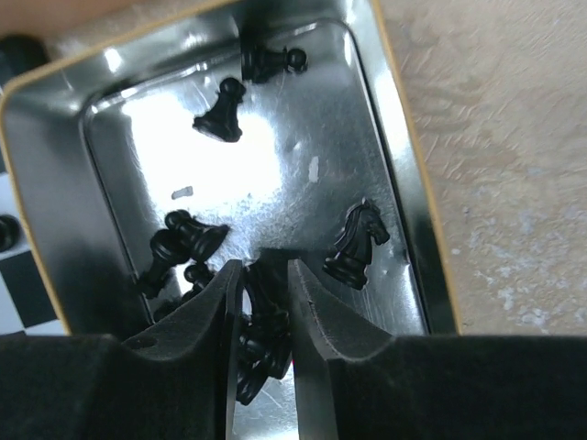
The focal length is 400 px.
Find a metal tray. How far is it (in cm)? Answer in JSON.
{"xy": [105, 148], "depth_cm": 16.3}
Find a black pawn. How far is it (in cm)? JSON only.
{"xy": [216, 123], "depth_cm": 15.4}
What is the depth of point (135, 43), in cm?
11.6
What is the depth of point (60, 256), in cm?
13.2
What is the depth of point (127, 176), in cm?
16.5
